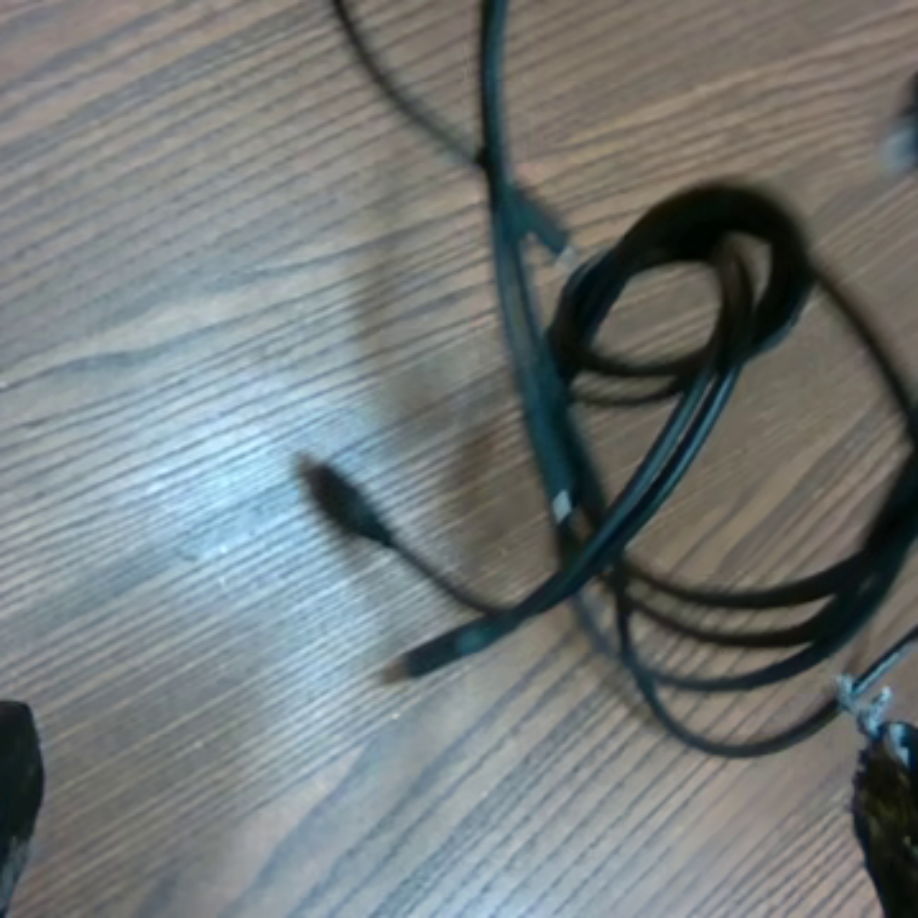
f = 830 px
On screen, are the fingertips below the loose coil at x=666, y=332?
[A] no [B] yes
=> B
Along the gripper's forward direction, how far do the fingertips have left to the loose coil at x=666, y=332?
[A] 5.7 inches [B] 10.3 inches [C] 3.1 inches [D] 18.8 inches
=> B
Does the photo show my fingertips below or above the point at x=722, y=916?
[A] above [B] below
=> A
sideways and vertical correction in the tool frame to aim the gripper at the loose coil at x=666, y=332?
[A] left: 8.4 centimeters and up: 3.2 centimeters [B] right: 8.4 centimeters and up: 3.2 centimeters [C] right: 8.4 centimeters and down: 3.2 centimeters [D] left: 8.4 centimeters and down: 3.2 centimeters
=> C
